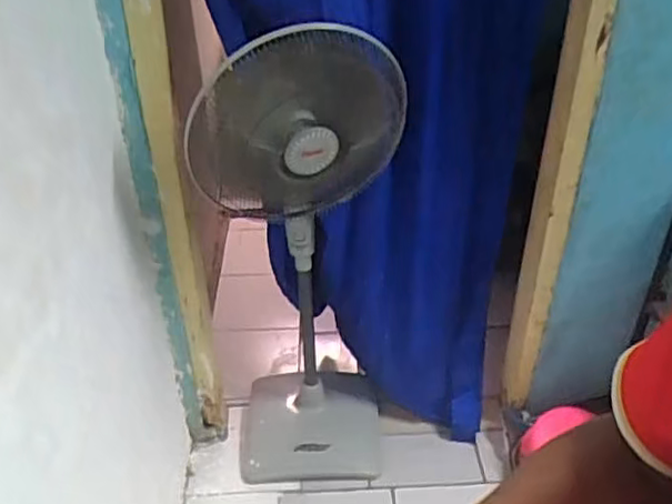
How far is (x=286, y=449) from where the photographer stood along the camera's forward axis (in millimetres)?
1771

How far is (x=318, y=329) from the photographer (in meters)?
2.081

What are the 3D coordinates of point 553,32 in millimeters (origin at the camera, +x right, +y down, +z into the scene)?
(402, -405, 1276)

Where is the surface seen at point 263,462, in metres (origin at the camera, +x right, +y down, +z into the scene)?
(-0.185, 0.538, 1.766)

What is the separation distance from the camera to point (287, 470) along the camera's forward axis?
174.6 cm

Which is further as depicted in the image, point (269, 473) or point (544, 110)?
point (269, 473)

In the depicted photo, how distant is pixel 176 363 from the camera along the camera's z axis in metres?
1.657

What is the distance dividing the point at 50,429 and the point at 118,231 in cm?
43.6

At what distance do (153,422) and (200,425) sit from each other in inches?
6.52

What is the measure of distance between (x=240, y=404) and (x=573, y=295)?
0.908 metres

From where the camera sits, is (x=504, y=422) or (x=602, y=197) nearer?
(x=602, y=197)

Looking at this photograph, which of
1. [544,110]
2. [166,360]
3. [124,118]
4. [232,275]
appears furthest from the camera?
[232,275]

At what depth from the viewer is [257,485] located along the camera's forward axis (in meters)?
1.734

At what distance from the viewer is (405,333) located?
5.999ft

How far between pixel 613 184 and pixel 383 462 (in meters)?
0.884

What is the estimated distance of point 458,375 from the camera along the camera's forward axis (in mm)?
1943

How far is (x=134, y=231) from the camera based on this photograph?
1.413 meters

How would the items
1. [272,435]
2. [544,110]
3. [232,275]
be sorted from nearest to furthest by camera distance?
[544,110], [272,435], [232,275]

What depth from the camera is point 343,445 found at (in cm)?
178.5

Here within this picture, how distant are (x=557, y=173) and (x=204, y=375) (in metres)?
0.965

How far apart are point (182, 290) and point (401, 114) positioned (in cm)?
64.1

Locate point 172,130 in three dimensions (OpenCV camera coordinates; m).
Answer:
(-0.334, -0.249, 1.412)

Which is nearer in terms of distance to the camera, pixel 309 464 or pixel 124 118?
pixel 124 118
